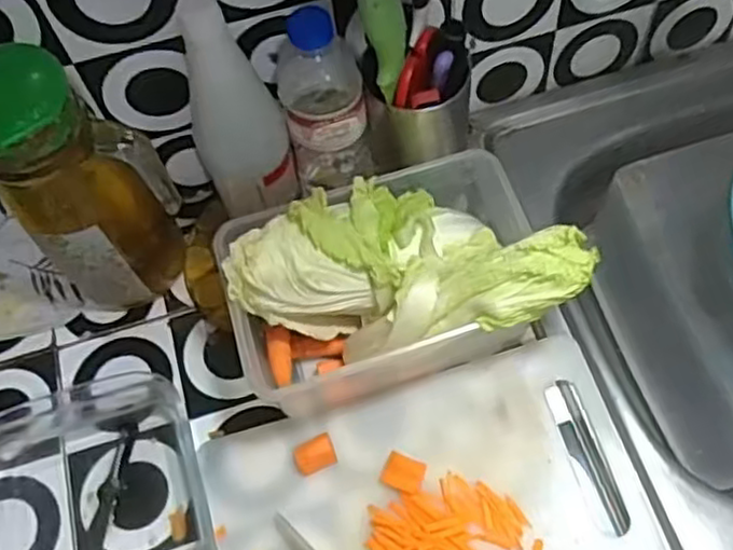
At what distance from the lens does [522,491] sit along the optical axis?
0.560 meters

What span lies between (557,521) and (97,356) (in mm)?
405

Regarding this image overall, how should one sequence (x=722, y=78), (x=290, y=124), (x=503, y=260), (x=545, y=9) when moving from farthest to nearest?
(x=722, y=78)
(x=545, y=9)
(x=290, y=124)
(x=503, y=260)

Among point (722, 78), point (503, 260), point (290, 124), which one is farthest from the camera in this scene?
point (722, 78)

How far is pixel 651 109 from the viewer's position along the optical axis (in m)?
0.711

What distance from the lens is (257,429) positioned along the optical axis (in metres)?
0.614

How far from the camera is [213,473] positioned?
0.604 m

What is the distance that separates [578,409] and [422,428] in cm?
12.5

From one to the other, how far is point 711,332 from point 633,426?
3.78 inches

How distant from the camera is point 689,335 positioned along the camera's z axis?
58.4 centimetres

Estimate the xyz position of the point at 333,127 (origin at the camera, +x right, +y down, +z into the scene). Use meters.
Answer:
(-0.024, -0.109, 0.556)

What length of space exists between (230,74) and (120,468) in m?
0.311

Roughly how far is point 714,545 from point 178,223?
515 mm

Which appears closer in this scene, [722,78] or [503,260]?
[503,260]

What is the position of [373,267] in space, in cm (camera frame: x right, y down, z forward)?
(0.5, -0.5, 54.9)

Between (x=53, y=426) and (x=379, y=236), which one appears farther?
(x=53, y=426)

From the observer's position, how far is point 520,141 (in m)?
0.707

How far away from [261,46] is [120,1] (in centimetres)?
11.3

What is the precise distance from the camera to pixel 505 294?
0.518 m

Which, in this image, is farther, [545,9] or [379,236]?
[545,9]

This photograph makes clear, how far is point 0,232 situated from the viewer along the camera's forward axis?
680 millimetres

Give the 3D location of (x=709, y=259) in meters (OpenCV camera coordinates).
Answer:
(0.282, -0.013, 0.605)

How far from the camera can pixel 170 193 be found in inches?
21.69
